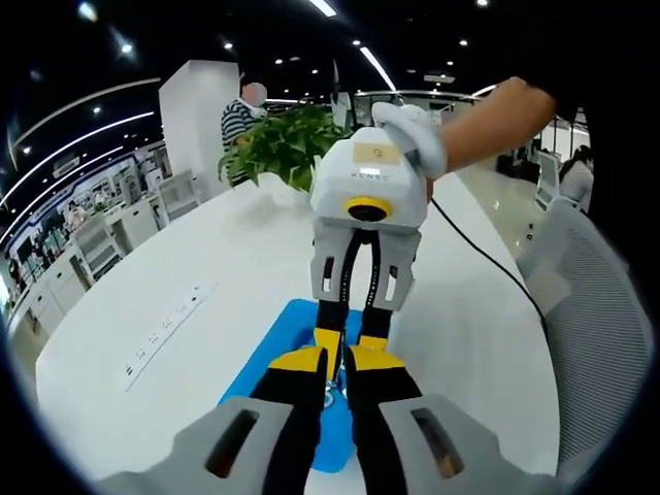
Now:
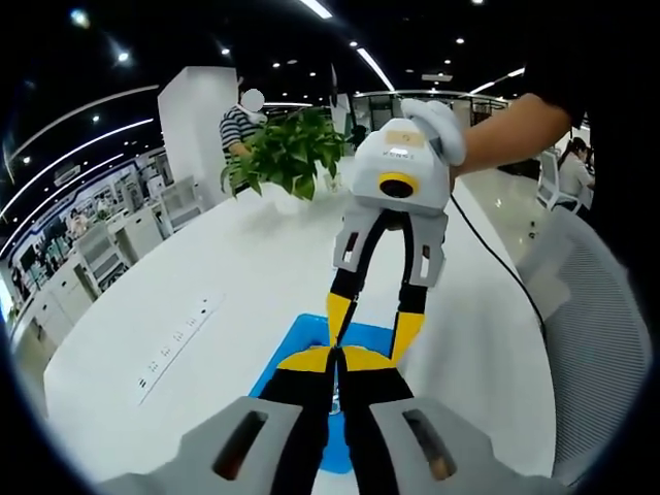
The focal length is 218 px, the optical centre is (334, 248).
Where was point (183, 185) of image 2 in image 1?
[181, 178]
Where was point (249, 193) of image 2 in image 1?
[246, 185]
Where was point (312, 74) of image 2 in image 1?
[315, 72]
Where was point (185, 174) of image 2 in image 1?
[183, 168]
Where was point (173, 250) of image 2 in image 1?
[167, 241]
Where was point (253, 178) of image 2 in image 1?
[250, 168]
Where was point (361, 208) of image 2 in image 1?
moved
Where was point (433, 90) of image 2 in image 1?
[435, 91]
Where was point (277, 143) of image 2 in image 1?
[277, 134]
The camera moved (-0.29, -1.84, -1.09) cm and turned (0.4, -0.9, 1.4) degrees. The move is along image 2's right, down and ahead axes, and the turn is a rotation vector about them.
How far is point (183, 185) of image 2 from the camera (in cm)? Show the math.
In image 1: (181, 178)
Lens distortion: too large to triangulate
Estimated depth ≈ 203.5 cm
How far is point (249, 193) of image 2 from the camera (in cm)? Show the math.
In image 1: (246, 185)
Lens distortion: too large to triangulate
Estimated depth ≈ 112.8 cm
